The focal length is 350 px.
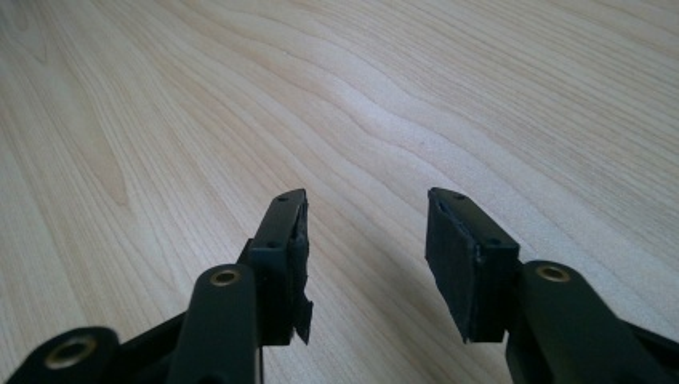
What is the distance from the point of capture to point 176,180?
6.65 inches

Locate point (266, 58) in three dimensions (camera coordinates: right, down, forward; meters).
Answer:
(-0.039, -0.073, 0.189)

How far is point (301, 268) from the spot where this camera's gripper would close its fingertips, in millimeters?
38

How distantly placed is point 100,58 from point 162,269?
156 millimetres

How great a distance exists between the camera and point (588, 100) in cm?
14.3

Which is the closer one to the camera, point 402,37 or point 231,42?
point 402,37

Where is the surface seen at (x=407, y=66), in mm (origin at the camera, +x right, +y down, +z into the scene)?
(33, -61, 168)

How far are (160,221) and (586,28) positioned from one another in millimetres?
214

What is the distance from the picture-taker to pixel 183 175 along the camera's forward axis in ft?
0.56

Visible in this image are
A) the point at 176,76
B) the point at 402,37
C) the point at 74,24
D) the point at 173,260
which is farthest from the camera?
the point at 74,24

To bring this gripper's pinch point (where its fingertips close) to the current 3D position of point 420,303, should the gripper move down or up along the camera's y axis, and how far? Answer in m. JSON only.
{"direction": "down", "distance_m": 0.034}

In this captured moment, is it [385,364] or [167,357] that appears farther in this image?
[385,364]

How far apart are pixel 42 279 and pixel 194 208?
3.15 inches

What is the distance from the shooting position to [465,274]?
0.07 m

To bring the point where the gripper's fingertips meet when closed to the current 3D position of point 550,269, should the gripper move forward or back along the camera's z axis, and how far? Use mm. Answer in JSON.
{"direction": "back", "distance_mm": 44}

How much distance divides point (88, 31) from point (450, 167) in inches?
9.97

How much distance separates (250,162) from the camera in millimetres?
164

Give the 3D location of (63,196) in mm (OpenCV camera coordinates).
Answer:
(-144, 2, 180)

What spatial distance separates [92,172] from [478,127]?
19.4cm

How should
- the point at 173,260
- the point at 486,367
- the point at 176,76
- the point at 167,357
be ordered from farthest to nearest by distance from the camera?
the point at 176,76 → the point at 173,260 → the point at 486,367 → the point at 167,357

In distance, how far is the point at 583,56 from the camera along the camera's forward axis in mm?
151

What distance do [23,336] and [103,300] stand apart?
3.9 centimetres

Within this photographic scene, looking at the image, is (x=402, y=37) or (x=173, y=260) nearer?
(x=173, y=260)

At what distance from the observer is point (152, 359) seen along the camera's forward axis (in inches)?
2.42

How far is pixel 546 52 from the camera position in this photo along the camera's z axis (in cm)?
15.6

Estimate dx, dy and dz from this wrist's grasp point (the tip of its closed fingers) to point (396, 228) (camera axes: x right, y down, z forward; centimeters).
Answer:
(1.4, 0.8, 2.6)

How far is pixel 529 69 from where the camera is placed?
0.15 meters
